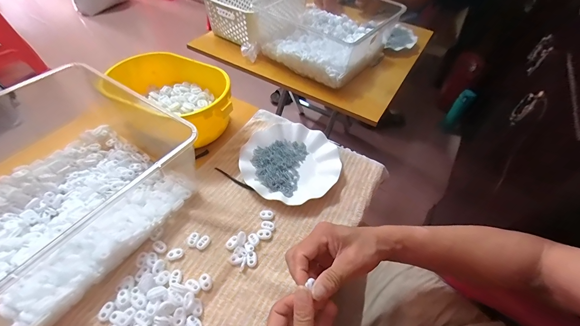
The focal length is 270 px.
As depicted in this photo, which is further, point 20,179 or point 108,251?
point 20,179

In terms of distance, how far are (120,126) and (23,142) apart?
121.4cm

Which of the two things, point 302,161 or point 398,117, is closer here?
point 302,161

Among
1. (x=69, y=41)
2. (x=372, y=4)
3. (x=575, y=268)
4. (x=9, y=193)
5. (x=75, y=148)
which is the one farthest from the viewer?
(x=69, y=41)

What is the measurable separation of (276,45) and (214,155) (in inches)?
15.27

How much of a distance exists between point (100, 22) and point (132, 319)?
8.208ft

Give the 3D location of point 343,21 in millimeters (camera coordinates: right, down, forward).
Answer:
(158, -419, 791)

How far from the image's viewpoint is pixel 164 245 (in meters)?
0.399

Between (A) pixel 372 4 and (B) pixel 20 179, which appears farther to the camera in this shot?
(A) pixel 372 4

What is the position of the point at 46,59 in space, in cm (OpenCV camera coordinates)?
(-188.6, -80.2, 207.9)

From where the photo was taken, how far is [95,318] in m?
0.337

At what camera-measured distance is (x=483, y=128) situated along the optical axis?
141.1 cm

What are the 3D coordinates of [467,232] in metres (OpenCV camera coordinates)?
(0.241, 0.094, 0.365)

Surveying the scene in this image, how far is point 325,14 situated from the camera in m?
0.794

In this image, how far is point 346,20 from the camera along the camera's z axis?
0.786 meters

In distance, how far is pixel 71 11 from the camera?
1966 mm

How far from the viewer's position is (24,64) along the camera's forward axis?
1.437m

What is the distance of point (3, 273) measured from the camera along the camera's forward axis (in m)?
0.344

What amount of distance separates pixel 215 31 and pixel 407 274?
0.824m

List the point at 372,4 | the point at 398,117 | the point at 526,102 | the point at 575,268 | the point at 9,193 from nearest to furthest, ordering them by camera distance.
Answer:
the point at 575,268
the point at 9,193
the point at 526,102
the point at 372,4
the point at 398,117

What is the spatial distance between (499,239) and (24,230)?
66.8 cm

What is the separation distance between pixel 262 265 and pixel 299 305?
11.7cm

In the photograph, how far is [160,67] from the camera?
1.887ft
